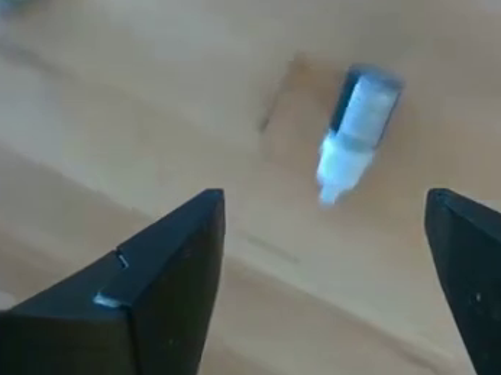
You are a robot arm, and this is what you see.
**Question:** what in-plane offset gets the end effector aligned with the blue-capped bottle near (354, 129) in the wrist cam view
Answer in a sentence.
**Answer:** Pointing the fingers straight at the blue-capped bottle near (354, 129) calls for a shift of 0.010 meters to the right and 0.003 meters up.

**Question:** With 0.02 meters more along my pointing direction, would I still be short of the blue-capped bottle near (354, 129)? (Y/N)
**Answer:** Y

